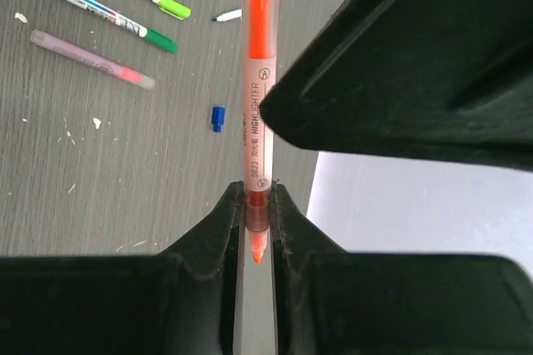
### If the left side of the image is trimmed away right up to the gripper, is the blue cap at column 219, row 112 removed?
yes

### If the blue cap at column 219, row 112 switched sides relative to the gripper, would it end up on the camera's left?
no

